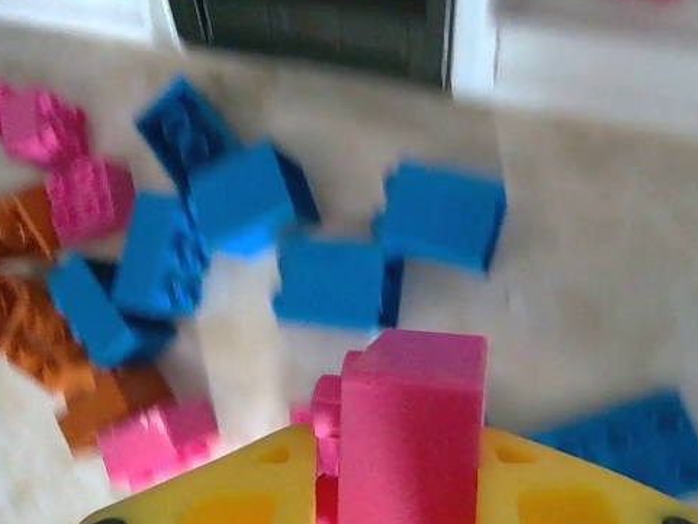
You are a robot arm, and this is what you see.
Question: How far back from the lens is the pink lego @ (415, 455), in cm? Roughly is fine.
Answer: about 7 cm

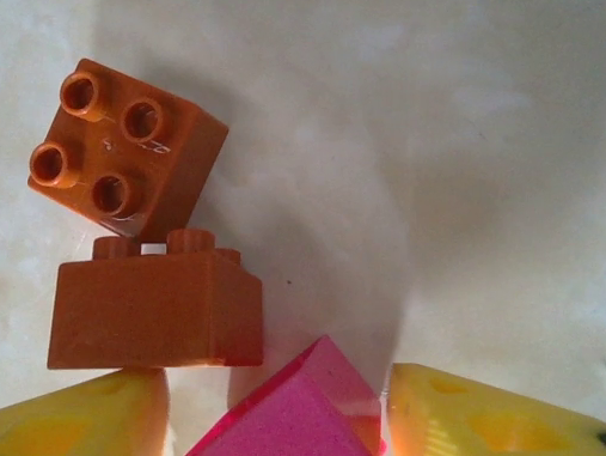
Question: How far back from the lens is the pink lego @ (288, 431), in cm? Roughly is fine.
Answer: about 8 cm

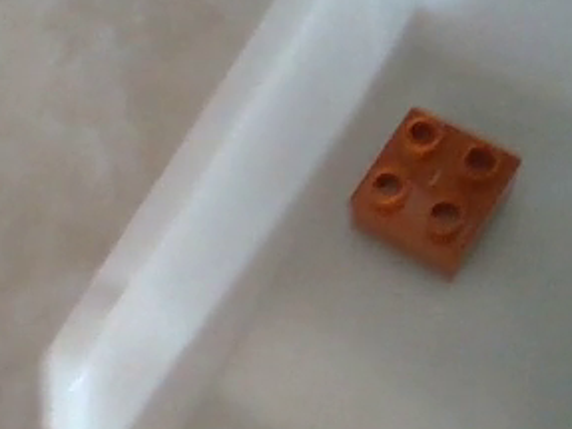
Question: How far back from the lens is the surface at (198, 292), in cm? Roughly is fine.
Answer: about 18 cm

